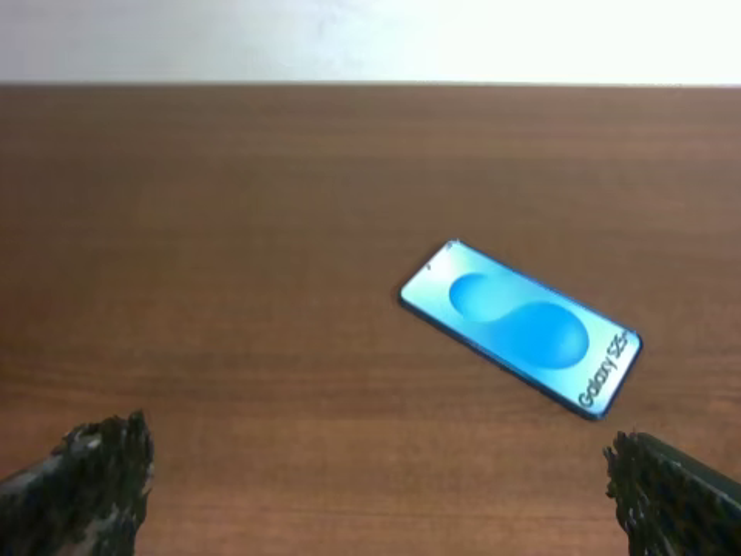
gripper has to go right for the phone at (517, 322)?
yes

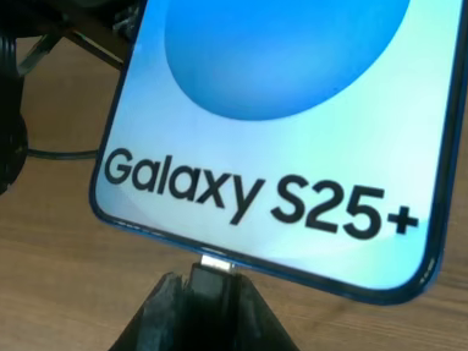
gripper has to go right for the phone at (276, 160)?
yes

